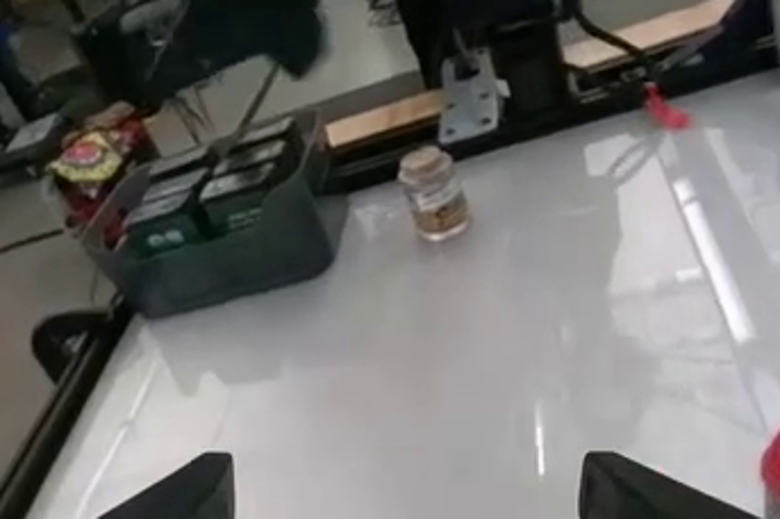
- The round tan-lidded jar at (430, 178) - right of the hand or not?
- yep
